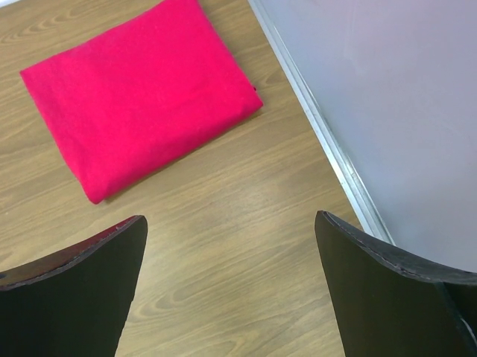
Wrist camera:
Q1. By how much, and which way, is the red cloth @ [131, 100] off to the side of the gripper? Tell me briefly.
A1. Something like 0.134 m left.

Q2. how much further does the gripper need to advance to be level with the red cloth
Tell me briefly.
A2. The red cloth is 0.243 m ahead.

